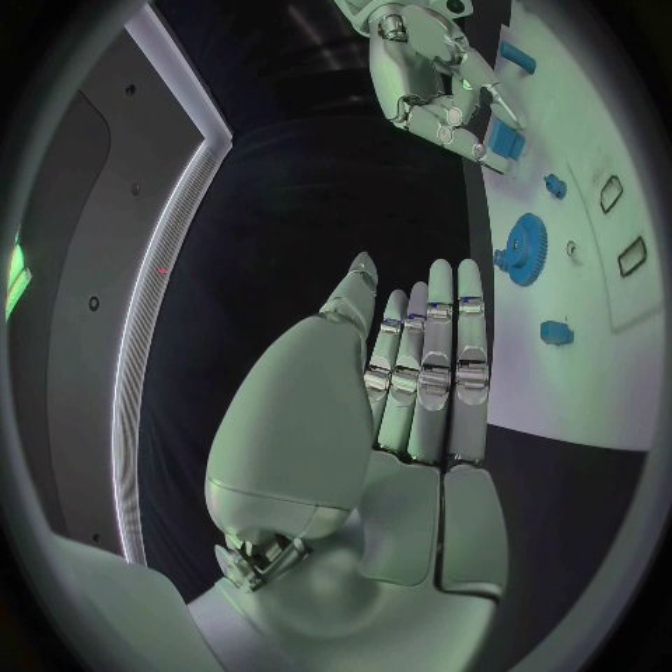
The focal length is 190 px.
d(the surface at (321,231), the surface at (297,224)) ... 0.113 meters.
measured depth of the surface at (297,224) ... 0.726 meters.
lens-to-surface at (251,175) distance ... 0.825 meters.
closer one (the surface at (496,251), the surface at (247,230)) ... The surface at (496,251).
the surface at (382,167) depth value ... 0.687 meters.
